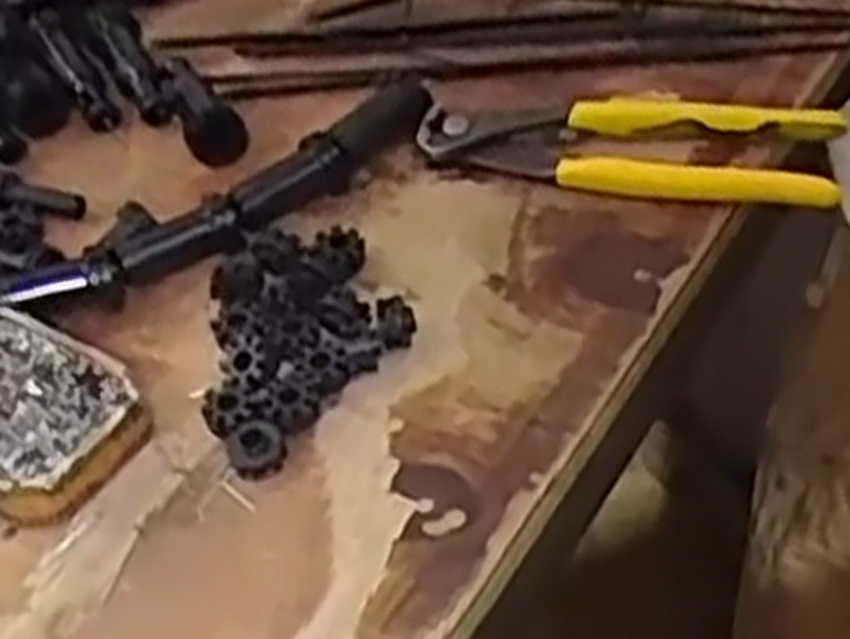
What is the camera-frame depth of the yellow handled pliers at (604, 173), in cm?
54.1
